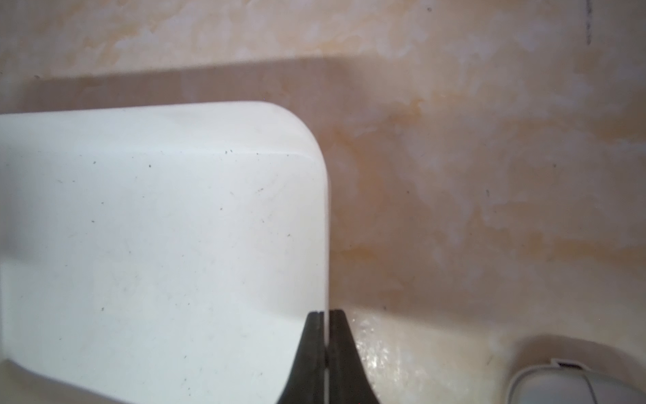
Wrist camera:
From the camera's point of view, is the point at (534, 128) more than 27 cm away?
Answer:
Nope
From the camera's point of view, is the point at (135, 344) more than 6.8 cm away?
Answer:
Yep
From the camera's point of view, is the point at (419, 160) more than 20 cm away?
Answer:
Nope
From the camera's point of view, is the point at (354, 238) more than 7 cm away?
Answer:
Yep
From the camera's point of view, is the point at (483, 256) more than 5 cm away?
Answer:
Yep
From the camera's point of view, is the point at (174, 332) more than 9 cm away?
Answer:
Yep
